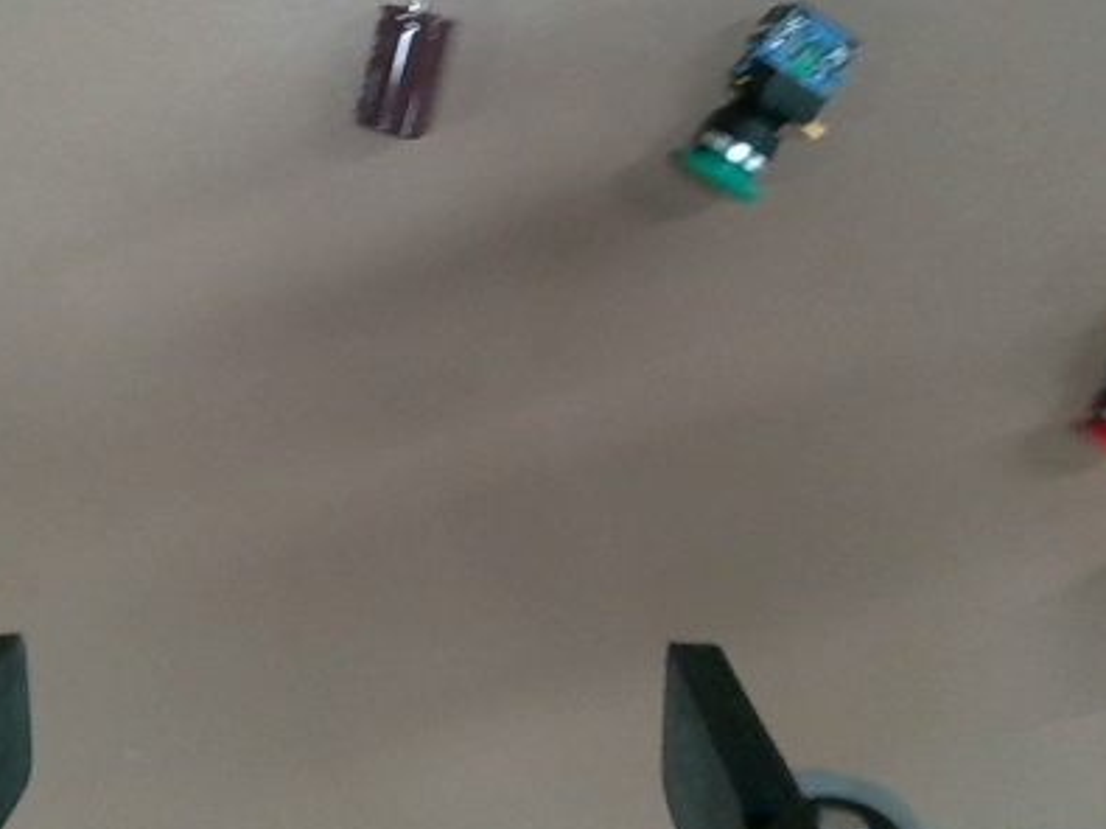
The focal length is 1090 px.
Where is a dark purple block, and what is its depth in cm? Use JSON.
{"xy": [404, 68], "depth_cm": 44.3}
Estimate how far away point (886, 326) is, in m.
0.49
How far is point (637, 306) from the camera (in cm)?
49.2
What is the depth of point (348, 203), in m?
0.48
